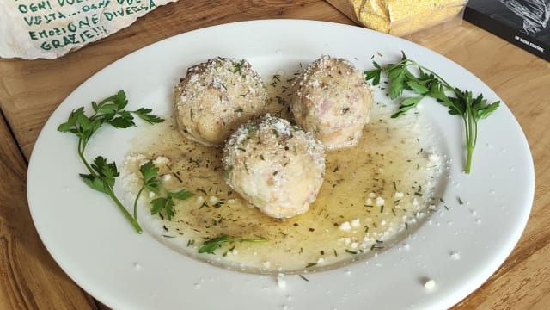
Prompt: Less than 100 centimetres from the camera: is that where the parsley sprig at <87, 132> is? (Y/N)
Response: Y

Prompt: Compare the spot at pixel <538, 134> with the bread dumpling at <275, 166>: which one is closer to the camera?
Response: the bread dumpling at <275, 166>

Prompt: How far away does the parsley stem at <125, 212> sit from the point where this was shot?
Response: 48.7 centimetres

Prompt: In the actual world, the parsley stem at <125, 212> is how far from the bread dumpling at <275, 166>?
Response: 8.9 centimetres

